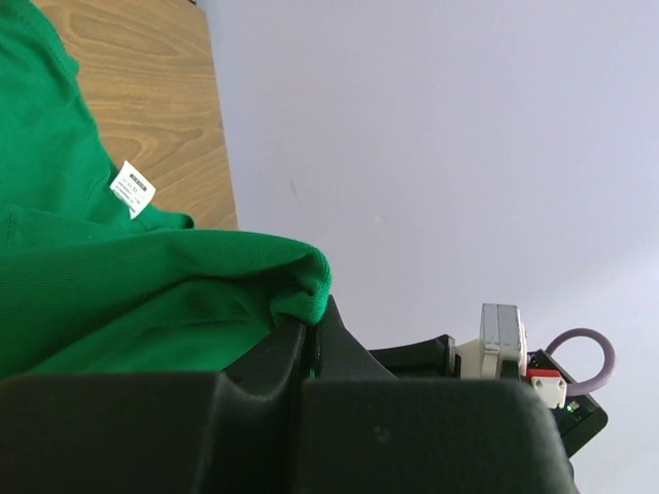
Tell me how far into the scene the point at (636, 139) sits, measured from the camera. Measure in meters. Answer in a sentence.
The distance between the lens and the point at (636, 139) is 0.517 m.
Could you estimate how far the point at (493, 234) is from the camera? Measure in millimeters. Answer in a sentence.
The distance between the lens and the point at (493, 234) is 571 mm.
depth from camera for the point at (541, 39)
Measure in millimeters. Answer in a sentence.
The range from the camera to the point at (541, 39) is 490 mm.
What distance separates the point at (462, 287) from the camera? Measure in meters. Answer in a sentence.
The point at (462, 287) appears at a camera distance of 0.600 m.
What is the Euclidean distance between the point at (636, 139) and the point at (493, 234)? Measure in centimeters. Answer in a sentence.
Between the point at (636, 139) and the point at (493, 234), the distance is 21.2 cm.
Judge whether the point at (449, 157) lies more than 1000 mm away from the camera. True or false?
false
